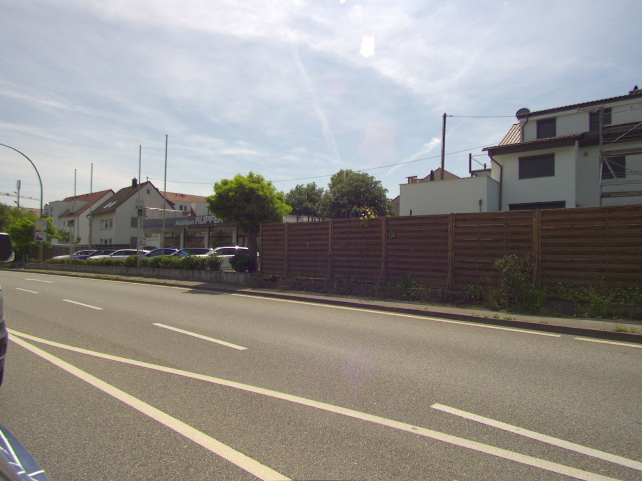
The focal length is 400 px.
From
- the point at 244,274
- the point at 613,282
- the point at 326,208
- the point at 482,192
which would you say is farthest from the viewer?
the point at 326,208

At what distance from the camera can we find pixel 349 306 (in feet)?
31.6

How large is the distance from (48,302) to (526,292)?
1271cm

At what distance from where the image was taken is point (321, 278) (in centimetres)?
1231

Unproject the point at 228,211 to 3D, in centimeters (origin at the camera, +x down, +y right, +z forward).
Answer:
(-108, -358, 1552)

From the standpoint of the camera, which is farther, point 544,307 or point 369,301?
point 369,301

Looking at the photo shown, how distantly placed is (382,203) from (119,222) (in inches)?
1470

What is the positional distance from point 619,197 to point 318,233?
57.9 ft

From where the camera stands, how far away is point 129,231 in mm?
58073

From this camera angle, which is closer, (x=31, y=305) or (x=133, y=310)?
(x=133, y=310)

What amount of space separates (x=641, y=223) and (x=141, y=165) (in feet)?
75.8

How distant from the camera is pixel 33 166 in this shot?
32397mm

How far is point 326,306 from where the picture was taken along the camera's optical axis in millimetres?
9888

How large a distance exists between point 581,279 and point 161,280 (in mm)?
16859

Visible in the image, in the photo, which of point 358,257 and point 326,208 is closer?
point 358,257

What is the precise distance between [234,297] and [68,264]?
22.2 m

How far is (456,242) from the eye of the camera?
960 centimetres

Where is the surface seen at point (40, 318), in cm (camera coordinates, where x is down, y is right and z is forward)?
(167, -619, 885)

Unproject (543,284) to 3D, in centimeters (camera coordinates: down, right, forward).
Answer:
(90, 462, 833)

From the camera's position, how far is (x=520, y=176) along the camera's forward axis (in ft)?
71.8

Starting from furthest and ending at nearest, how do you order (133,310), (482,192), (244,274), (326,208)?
(326,208) → (482,192) → (244,274) → (133,310)

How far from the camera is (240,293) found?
12677 mm

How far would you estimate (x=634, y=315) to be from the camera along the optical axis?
7.16m
